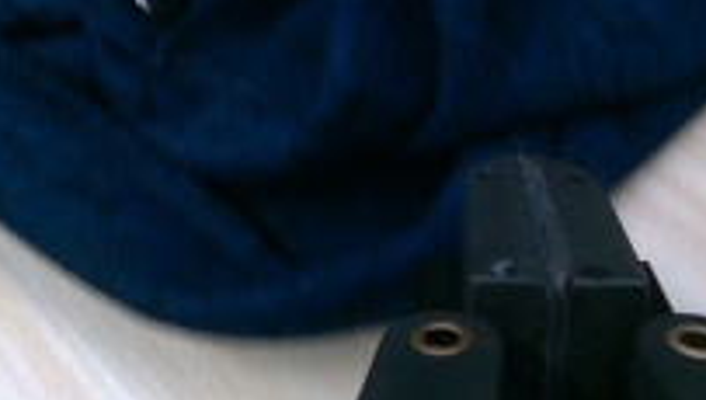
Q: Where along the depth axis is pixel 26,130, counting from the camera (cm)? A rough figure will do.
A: 19 centimetres.
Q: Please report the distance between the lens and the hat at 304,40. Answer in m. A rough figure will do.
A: 0.19 metres.
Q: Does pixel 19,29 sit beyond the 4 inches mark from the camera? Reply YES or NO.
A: YES.
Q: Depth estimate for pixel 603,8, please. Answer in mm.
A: 178 millimetres.
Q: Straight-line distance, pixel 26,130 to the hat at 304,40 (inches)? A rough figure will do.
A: 3 inches.
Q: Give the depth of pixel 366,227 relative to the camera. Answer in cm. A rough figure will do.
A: 17 centimetres.
